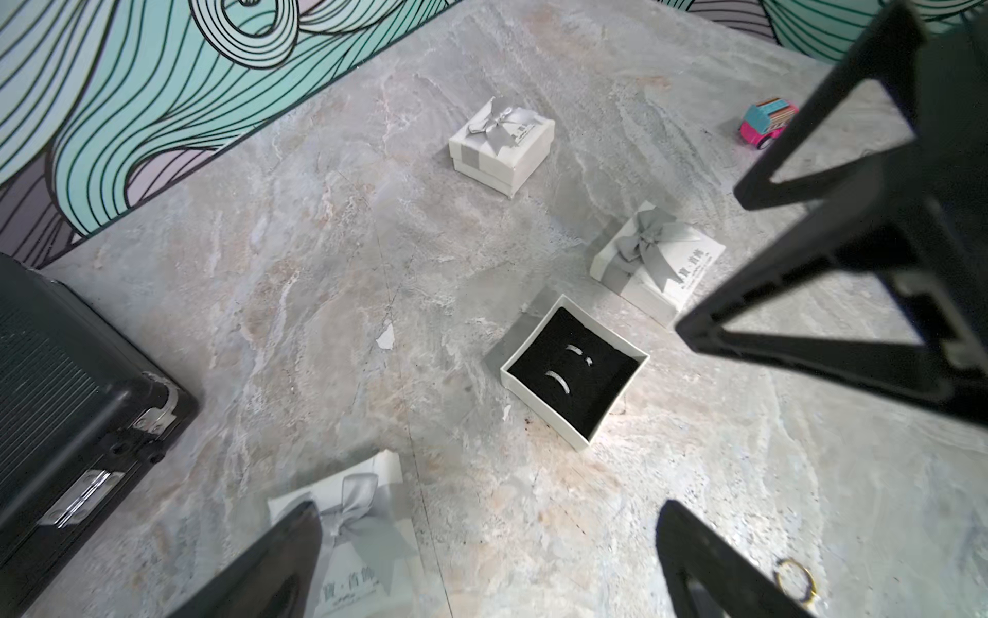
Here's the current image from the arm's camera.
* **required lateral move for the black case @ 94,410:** left
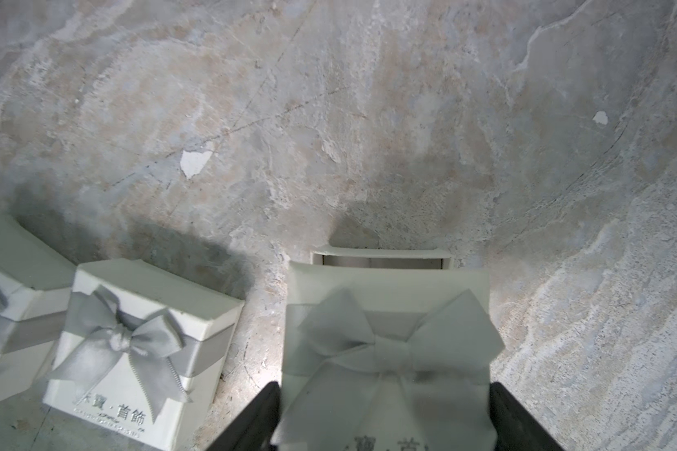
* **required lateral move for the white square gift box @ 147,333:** left
